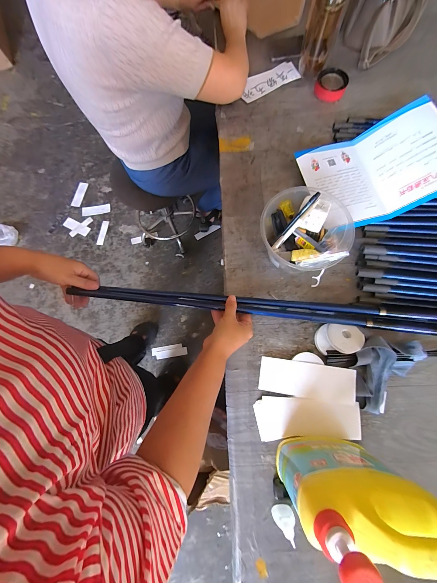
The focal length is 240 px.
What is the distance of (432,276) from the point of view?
0.485 meters

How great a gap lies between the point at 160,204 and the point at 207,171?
0.233 metres

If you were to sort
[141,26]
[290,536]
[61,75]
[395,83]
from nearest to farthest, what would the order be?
[290,536], [141,26], [61,75], [395,83]

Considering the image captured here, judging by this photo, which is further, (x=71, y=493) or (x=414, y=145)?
(x=414, y=145)

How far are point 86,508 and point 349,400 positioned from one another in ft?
1.386

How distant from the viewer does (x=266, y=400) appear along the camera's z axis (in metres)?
0.446

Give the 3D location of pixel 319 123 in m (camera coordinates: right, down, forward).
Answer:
(0.256, -0.423, 0.611)

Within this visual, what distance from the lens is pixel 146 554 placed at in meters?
0.200

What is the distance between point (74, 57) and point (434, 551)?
36.08 inches

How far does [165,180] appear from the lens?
846 millimetres

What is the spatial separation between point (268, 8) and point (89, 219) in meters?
1.277

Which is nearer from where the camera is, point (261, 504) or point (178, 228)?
point (261, 504)

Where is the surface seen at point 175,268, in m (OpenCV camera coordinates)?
(-0.246, -0.134, 1.391)

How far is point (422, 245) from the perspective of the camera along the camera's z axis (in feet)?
1.670

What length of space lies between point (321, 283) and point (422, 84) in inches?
25.79

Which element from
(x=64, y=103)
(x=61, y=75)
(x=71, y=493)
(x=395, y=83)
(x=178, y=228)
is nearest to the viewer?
(x=71, y=493)

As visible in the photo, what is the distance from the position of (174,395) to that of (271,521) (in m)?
0.269

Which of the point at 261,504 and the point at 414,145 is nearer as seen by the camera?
the point at 261,504

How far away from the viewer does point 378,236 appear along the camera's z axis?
52.0 cm

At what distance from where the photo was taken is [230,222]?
555mm

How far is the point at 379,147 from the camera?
0.525 m

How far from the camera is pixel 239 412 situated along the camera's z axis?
1.453 feet

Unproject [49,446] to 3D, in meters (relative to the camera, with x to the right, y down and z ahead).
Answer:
(-0.127, 0.117, 0.182)
